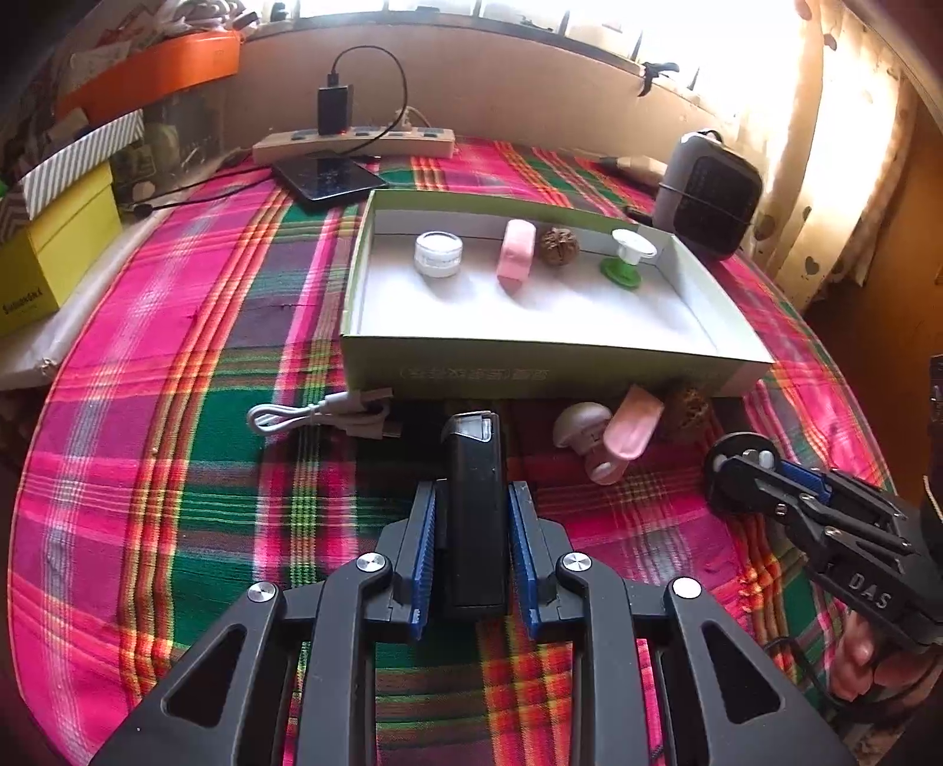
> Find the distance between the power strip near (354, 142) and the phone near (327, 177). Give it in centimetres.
11.5cm.
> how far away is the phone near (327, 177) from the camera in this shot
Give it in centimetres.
26.8cm.
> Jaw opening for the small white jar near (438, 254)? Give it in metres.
0.028m.
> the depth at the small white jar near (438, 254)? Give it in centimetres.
19.3cm.
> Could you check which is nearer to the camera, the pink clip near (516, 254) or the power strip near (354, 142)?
The pink clip.
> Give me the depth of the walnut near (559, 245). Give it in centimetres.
21.8cm.
